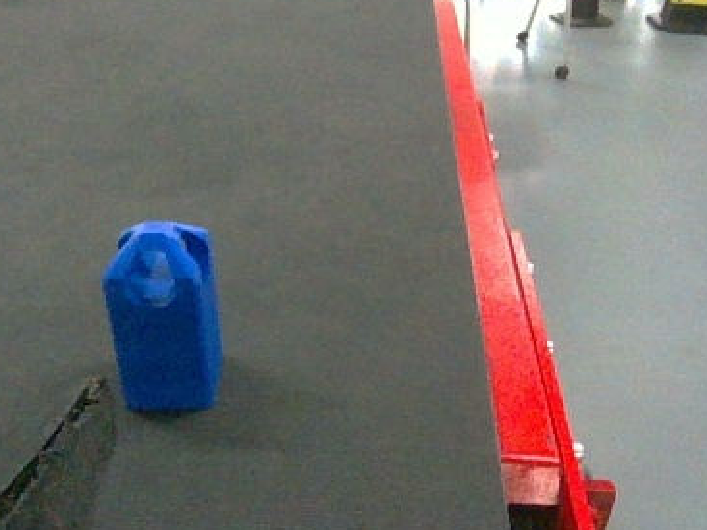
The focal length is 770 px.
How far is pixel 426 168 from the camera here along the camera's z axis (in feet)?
2.164

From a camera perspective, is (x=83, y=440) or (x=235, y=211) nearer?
(x=83, y=440)

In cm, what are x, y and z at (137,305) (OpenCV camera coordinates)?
(-10.1, 1.9, 36.3)

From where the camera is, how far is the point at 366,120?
2.467 feet

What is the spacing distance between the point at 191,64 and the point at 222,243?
1.364 ft

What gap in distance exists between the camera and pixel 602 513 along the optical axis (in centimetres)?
39.2

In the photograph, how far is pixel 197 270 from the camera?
36.5 cm

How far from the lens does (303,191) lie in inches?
24.38

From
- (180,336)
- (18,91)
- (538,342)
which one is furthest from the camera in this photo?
(18,91)

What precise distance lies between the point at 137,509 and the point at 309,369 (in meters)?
0.120

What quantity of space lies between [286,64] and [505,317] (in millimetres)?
521

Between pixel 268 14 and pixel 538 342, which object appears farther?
pixel 268 14

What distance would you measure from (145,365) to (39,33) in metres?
0.743

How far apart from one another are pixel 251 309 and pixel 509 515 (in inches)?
7.77

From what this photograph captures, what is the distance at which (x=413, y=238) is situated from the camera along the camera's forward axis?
55.6 cm

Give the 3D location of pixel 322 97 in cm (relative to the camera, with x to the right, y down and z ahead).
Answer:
(-3.2, -17.7, 80.3)

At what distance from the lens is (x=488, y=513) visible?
1.152 ft

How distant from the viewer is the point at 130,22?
1.022 metres

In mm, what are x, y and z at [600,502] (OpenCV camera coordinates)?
(124, 119, 391)

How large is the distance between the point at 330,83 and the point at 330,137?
0.494 feet

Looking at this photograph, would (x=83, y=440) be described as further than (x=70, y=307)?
No

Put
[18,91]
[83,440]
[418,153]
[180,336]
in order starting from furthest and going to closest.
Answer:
1. [18,91]
2. [418,153]
3. [180,336]
4. [83,440]

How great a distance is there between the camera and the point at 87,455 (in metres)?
0.090
